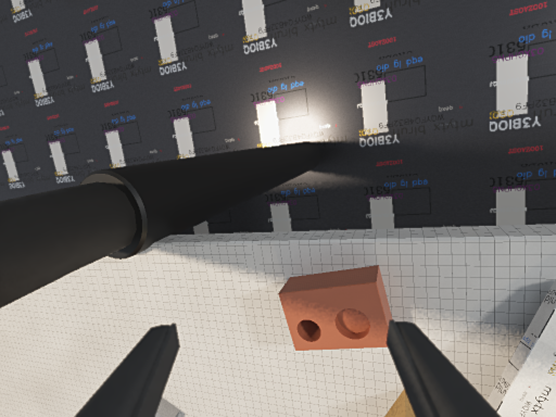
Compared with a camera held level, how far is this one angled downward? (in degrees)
66
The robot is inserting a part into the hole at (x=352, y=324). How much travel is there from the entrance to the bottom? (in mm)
9
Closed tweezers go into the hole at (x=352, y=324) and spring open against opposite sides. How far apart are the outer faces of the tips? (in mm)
25
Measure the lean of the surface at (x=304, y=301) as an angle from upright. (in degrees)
90
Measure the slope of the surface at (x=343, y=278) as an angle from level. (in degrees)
90
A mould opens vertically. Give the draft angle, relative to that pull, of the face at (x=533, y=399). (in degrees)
74
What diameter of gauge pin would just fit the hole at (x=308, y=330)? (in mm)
19
